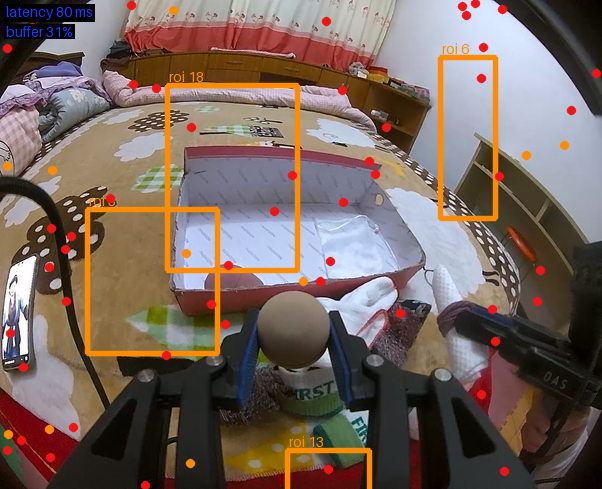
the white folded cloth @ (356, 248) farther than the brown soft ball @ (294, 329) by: 0.202 meters
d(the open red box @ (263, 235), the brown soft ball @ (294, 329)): 0.202 meters
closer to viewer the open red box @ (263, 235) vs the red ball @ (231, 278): The red ball
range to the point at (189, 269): 0.232 meters
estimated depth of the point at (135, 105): 0.759 meters
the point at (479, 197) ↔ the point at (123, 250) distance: 1.752 meters
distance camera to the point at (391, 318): 0.205 meters
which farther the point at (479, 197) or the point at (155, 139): The point at (479, 197)
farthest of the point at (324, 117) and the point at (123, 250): The point at (324, 117)
